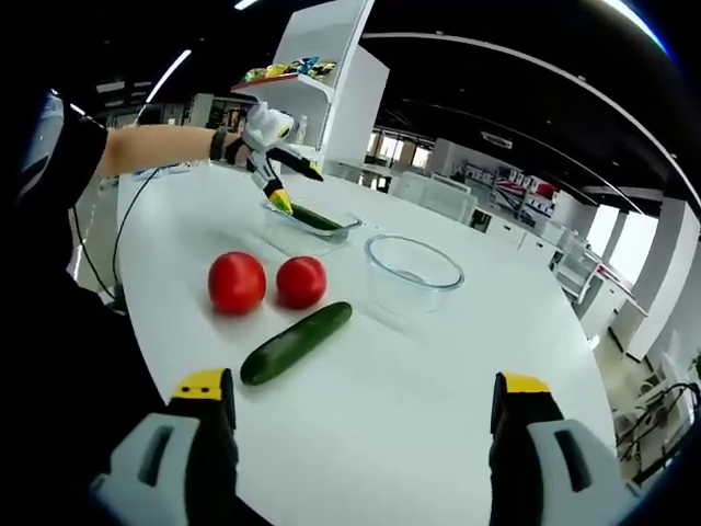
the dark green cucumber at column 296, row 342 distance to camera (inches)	8.2
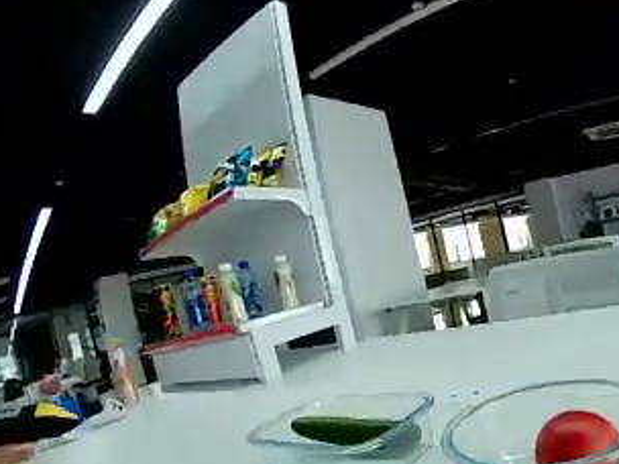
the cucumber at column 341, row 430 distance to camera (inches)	17.6
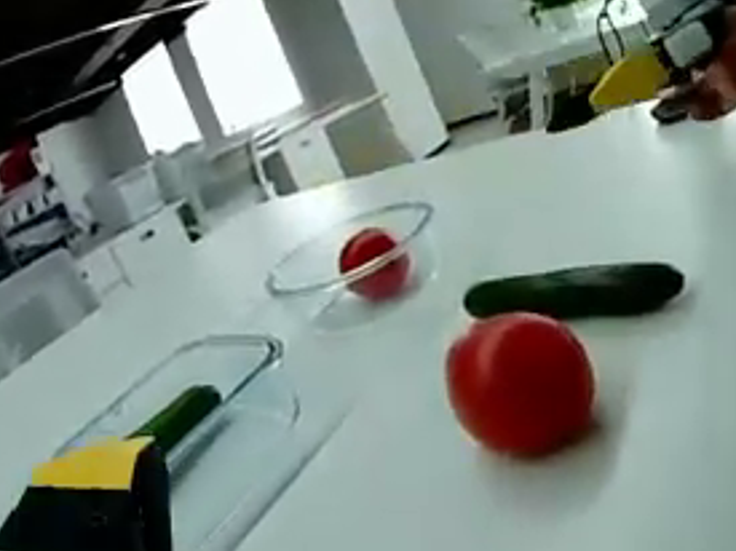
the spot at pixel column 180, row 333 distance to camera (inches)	28.3
